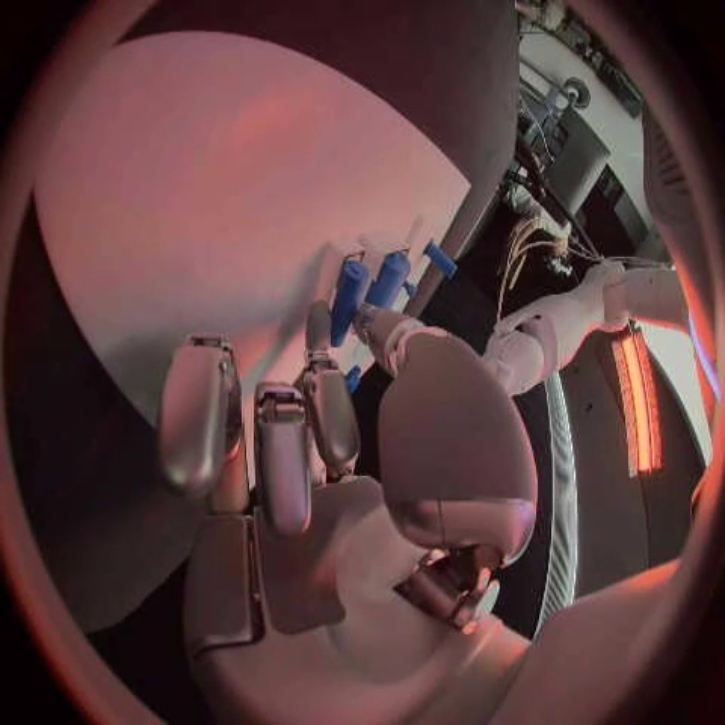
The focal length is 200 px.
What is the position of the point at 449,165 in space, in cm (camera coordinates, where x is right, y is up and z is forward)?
(9.1, 15.6, 15.3)

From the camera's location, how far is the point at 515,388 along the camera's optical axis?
27.0cm

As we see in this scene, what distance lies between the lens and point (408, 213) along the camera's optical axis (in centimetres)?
15.3

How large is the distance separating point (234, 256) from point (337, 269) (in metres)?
0.06

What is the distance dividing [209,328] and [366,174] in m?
0.10

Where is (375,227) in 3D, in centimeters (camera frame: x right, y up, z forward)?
(1.3, 7.6, 13.1)

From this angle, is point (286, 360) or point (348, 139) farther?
point (286, 360)

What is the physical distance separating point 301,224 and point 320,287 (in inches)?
1.74

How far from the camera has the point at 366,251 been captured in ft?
0.39

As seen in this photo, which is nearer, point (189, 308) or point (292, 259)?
point (189, 308)

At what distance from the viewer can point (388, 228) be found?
0.479 ft

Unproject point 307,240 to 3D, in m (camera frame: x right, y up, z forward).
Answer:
(-0.025, 0.049, 0.093)

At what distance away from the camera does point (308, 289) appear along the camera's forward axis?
11.9 cm

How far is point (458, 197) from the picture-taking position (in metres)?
0.23

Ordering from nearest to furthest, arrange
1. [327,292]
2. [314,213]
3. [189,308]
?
[189,308], [314,213], [327,292]

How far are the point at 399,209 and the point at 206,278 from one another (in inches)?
5.41

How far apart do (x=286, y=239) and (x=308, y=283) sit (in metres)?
0.03

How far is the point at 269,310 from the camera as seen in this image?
0.10 metres

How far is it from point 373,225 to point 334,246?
0.126 feet

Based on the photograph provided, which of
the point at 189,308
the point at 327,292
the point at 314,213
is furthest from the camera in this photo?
the point at 327,292

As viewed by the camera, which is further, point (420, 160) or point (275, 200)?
point (420, 160)

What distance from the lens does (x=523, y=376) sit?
0.851ft

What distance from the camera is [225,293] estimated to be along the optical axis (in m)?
0.07
